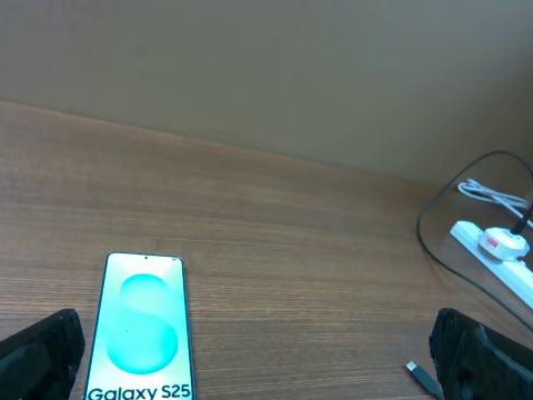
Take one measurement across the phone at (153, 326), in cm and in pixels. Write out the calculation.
Real size ≈ 6.8 cm
Edge pixels: (96, 326), (188, 326)
Apparent size = 188 - 96 = 92 px
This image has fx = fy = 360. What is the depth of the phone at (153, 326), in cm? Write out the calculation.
Depth = focal length · real size / apparent size = 360 · 6.8 / 92 = 26.6 cm
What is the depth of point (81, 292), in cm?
29.1
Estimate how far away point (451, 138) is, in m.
0.777
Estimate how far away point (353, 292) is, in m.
0.404
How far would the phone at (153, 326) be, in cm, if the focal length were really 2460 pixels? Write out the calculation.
Depth = focal length · real size / apparent size = 2460 · 6.8 / 92 = 181.8 cm
